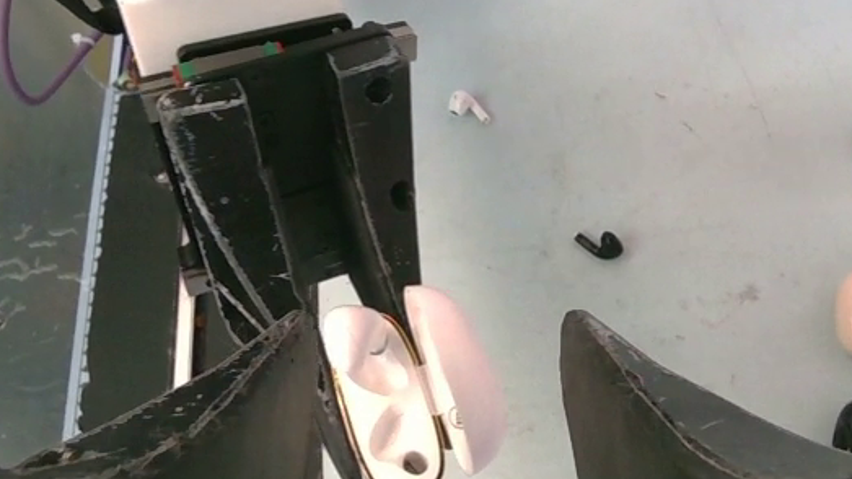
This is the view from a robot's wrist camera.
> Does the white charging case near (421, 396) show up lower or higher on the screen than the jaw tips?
The white charging case near (421, 396) is lower in the photo.
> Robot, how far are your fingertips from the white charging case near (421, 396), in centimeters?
It measures 4.7 centimeters.
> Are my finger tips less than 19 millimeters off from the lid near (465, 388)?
Nope
